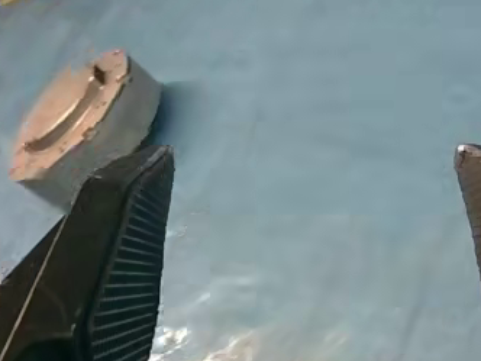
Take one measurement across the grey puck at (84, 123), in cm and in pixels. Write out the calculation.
Physical size ≈ 9.5 cm
Edges: (23, 185), (141, 67)
Size in pixels = √((141 − 23)² + (185 − 67)²) = 167 px
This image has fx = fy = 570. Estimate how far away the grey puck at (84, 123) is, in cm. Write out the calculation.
Depth = focal length × physical size ÷ size in pixels = 570 × 9.5 ÷ 167 = 32.4 cm
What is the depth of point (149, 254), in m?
0.087
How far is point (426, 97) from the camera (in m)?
0.229
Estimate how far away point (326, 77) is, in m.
0.279
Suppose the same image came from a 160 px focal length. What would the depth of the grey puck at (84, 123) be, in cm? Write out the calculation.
Depth = focal length × physical size ÷ size in pixels = 160 × 9.5 ÷ 167 = 9.1 cm
